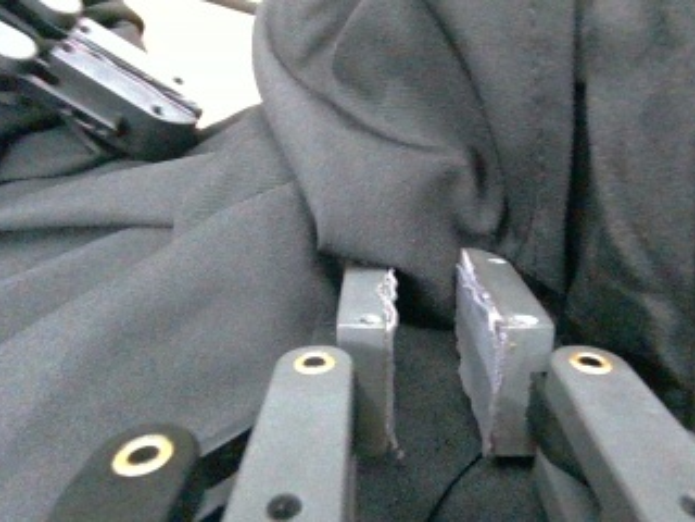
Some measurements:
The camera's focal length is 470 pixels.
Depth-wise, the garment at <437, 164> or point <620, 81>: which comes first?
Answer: point <620, 81>
